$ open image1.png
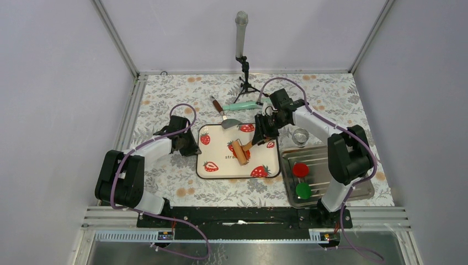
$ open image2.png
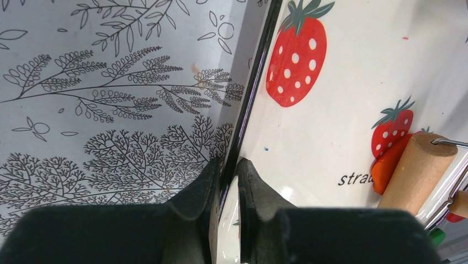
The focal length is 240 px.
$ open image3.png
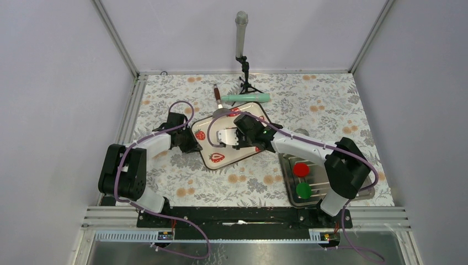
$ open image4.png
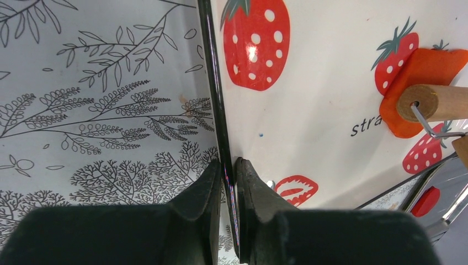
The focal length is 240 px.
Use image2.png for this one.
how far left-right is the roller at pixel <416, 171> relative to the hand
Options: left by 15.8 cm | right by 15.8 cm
right by 15.8 cm
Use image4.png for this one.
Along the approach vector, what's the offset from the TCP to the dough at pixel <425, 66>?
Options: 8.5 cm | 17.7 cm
8.5 cm
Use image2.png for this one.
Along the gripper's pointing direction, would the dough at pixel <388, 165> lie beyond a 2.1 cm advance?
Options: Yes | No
Yes
